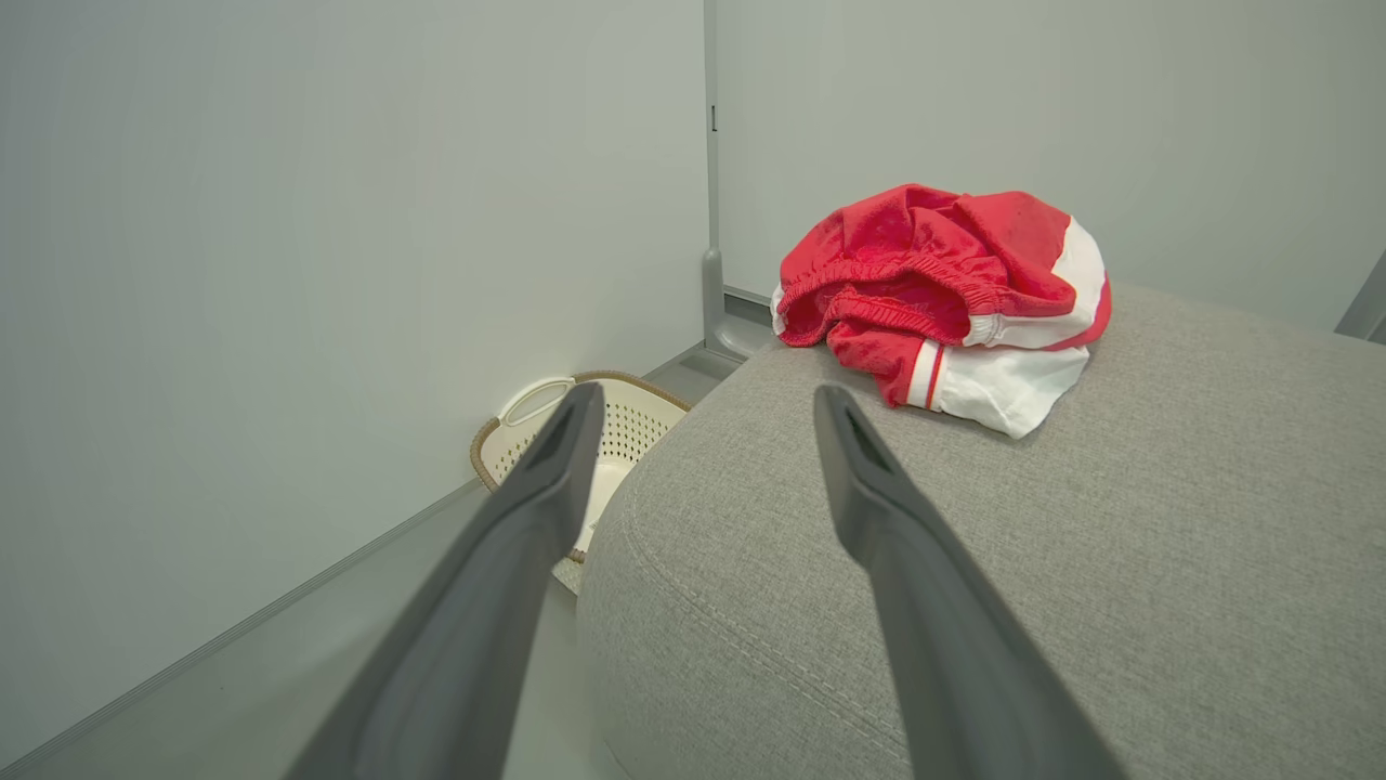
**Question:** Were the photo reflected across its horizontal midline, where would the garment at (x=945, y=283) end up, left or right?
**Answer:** Right

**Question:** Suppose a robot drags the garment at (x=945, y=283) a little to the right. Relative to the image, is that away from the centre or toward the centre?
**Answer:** Away from the centre

